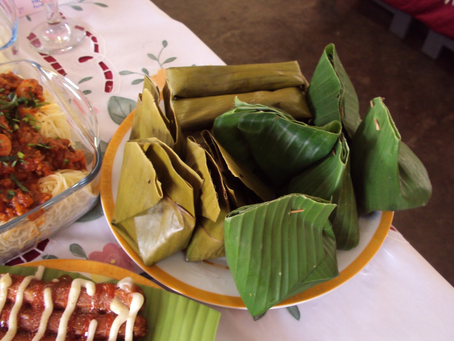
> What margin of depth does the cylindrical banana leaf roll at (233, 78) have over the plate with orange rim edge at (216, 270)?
Approx. 10.5 centimeters.
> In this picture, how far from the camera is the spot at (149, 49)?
Approx. 68.2 centimeters.
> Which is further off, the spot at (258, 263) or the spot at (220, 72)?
The spot at (220, 72).
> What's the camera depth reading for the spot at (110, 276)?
Approx. 45.3 centimeters.
